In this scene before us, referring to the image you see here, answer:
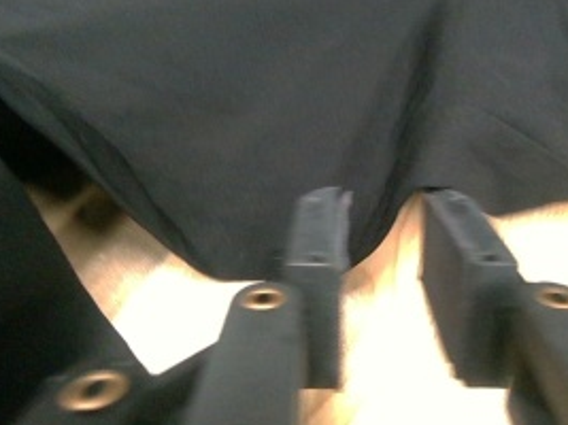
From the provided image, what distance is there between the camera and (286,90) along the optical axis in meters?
0.168

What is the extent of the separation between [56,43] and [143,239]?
0.092 m

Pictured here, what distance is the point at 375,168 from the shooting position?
151 mm

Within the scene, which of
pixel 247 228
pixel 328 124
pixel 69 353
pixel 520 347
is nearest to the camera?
pixel 520 347

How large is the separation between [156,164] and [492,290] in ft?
0.373

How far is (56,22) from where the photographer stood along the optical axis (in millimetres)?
180

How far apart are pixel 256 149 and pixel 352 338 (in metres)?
0.071

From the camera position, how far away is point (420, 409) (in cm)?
12.2

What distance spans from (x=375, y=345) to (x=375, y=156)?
66 millimetres

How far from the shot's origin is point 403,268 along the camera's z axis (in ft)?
0.415

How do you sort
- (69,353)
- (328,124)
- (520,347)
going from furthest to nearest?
(328,124), (69,353), (520,347)

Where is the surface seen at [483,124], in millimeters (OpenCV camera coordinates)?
(72, -32, 159)

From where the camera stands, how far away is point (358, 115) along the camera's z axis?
163 millimetres

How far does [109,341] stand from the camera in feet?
0.371

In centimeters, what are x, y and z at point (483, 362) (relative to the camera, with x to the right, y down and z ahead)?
(3.2, 2.4, 7.1)

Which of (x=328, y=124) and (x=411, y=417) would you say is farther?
(x=328, y=124)

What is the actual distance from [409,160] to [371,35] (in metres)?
0.062

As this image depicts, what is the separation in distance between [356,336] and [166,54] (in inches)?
4.88

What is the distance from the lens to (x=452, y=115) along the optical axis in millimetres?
159

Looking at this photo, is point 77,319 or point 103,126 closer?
point 77,319

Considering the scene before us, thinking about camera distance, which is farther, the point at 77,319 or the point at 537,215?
the point at 537,215

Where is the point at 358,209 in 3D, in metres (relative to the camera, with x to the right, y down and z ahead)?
(0.023, -0.001, 0.141)

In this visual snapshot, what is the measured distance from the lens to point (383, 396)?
0.118m
